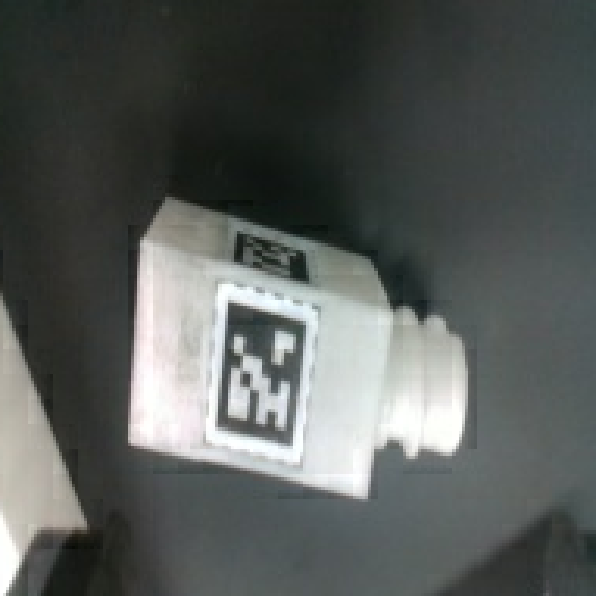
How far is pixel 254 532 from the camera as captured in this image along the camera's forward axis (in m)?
0.161

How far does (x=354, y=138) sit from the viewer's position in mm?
142

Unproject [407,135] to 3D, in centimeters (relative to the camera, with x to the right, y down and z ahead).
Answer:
(3.2, -2.7, 14.3)

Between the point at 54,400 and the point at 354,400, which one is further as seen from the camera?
the point at 54,400

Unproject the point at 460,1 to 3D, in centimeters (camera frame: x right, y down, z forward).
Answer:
(4.6, -4.7, 13.8)

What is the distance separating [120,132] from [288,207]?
1.90 inches

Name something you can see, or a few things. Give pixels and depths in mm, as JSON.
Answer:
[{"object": "leg", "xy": [257, 351], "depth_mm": 121}]

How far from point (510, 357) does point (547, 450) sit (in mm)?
25

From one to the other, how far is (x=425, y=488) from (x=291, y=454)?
0.059m

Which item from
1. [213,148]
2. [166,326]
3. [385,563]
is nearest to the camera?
[166,326]

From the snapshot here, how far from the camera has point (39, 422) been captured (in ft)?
0.474

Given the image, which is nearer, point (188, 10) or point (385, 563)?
point (188, 10)

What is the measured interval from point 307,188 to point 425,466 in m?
0.066

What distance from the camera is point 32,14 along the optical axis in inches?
5.17

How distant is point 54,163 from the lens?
5.44 inches

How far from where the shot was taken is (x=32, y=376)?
0.482 feet

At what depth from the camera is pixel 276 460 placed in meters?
0.126

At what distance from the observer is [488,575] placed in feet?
0.562
